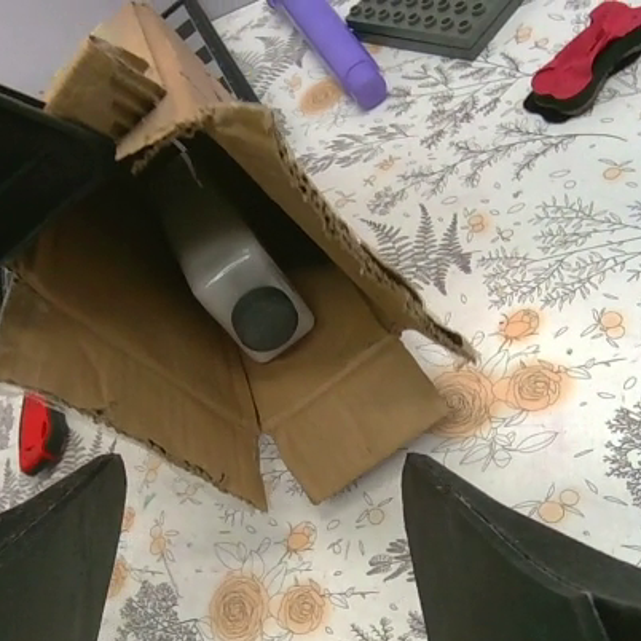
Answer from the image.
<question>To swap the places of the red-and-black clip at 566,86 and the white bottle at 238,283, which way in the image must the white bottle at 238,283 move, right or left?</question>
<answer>Right</answer>
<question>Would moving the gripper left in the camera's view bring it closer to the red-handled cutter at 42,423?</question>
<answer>Yes</answer>
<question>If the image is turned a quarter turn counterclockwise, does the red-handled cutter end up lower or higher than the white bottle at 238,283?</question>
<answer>Lower</answer>
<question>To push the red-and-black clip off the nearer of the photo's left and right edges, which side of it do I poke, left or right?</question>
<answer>Left</answer>
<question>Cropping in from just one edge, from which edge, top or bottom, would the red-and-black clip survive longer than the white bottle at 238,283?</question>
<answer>Bottom</answer>
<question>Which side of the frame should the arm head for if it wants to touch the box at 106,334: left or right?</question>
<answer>Left</answer>
